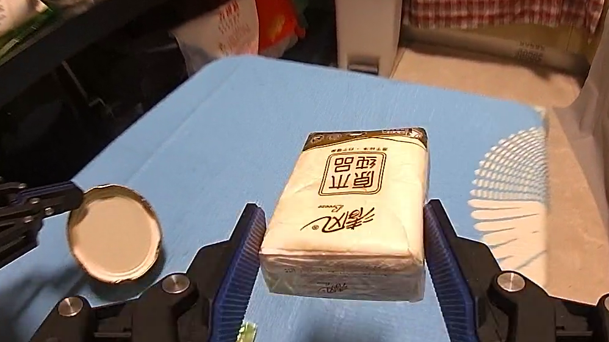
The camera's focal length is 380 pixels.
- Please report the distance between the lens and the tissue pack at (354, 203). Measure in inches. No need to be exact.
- About 5 in.
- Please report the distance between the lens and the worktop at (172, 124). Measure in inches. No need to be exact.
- About 16 in.
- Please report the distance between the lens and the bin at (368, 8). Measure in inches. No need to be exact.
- About 39 in.
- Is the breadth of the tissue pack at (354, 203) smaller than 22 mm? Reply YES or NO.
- NO.
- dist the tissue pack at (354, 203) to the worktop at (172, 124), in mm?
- About 362 mm.
